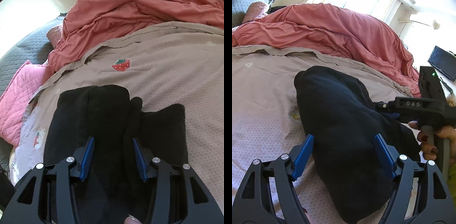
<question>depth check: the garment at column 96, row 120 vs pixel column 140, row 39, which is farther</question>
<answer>Probably pixel column 140, row 39.</answer>
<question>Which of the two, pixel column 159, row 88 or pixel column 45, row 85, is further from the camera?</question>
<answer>The farther one is pixel column 45, row 85.</answer>
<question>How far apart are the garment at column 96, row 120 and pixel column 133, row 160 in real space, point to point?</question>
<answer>Looks like 6.6 centimetres.</answer>
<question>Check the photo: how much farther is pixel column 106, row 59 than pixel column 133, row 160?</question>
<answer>Around 21.5 centimetres, I think.</answer>
